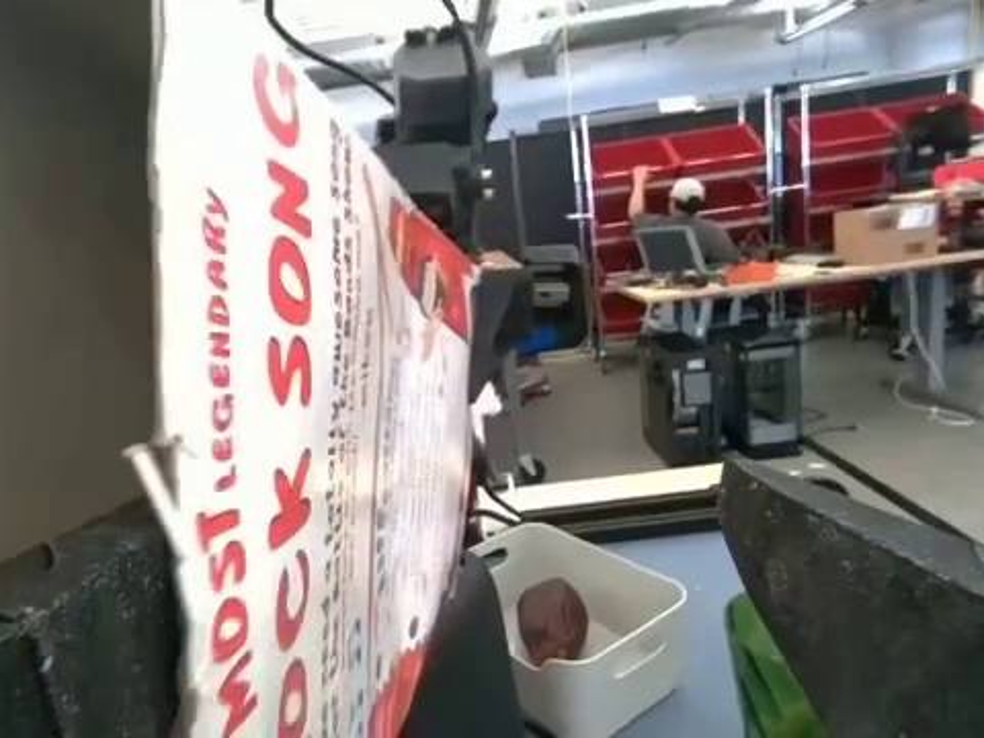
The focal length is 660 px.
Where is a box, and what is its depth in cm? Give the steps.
Position in the image: (886, 234)
Endpoints: (884, 205), (892, 262)
Span in the image = √((892 − 884)² + (262 − 205)²) = 58 px
Actual span ≈ 24.5 cm
Depth = focal length × actual span / span in the image = 660 × 24.5 / 58 = 278.8 cm
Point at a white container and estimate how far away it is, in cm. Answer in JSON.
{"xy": [585, 695], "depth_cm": 46.3}
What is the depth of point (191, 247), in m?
0.081
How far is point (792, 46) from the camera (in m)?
4.298
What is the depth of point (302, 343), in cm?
11.4
